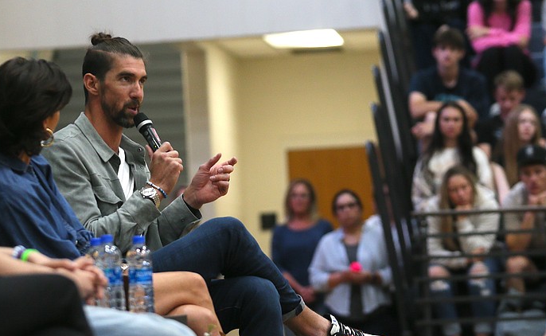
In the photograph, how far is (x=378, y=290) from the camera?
12562 millimetres

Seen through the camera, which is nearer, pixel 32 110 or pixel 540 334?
pixel 32 110

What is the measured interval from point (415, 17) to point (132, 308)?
924cm

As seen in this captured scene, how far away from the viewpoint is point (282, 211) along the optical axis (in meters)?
20.0

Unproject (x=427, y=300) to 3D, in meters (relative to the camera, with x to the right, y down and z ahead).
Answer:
(0.74, 0.63, 11.18)

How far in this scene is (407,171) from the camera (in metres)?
12.0

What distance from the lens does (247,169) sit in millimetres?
20272

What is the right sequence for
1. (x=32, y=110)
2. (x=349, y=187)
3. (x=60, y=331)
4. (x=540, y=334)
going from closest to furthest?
(x=60, y=331), (x=32, y=110), (x=540, y=334), (x=349, y=187)

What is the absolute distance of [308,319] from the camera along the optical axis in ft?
20.2

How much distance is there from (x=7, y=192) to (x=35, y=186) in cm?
15

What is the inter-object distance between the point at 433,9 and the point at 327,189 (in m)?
6.32

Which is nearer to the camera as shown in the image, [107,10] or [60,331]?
[60,331]

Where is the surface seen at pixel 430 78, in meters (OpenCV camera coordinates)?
(0.89, -0.50, 13.22)

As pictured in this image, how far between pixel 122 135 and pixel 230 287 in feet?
2.75

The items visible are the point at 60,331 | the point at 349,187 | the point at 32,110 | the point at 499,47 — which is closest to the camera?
the point at 60,331

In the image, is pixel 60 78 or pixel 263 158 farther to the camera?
pixel 263 158

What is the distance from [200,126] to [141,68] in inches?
452

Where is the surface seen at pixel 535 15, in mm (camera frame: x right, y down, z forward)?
(1671, -971, 14921)

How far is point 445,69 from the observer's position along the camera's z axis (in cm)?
1300

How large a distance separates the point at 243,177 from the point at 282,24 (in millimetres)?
5059

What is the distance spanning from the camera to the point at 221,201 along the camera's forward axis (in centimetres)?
1815

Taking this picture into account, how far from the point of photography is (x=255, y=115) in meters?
20.4

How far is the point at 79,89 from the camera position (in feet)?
62.0
